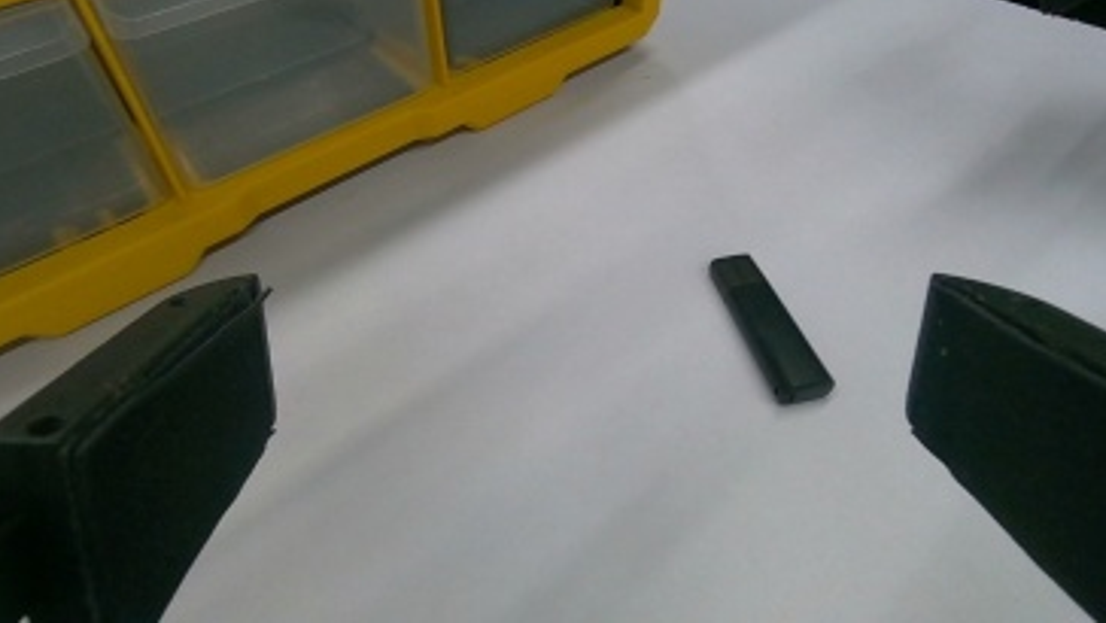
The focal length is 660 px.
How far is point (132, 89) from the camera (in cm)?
21.4
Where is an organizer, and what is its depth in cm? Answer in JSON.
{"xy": [253, 77], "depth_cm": 24.4}
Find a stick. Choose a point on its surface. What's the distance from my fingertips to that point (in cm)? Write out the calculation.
Where the fingertips would meet: at (574, 301), depth ≈ 11.4 cm
Stick: at (773, 329), depth ≈ 21.9 cm
Ahead = object depth − fingertip depth = 21.9 − 11.4 = 10.5 cm
Right of the fingertips ≈ 7.5 cm
Down from the fingertips ≈ 1.6 cm
Total distance = √(ahead² + right² + down²) = √(10.5² + 7.5² + 1.6²) = 13.0 cm
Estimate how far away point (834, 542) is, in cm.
17.8
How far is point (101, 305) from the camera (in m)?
0.24
